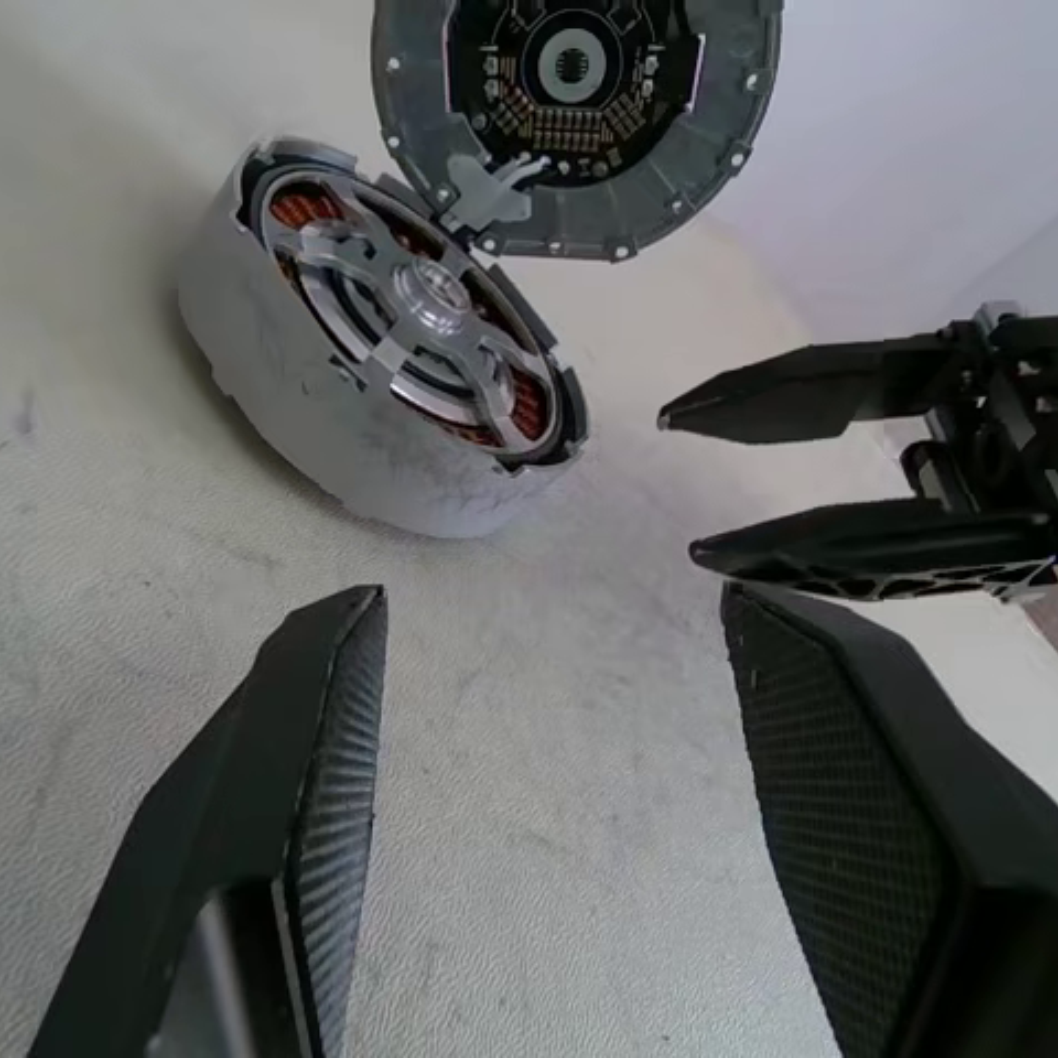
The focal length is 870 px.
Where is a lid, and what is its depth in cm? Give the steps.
Location: (560, 126)
Edges: (382, 130), (757, 130)
Size in pixels = 757 - 382 = 375 px
Actual size ≈ 7.9 cm
Distance = focal length × actual size / size in pixels = 870 × 7.9 / 375 = 18.3 cm
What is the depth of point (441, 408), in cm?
17.5
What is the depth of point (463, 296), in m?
0.204
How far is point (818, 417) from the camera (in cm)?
22.6
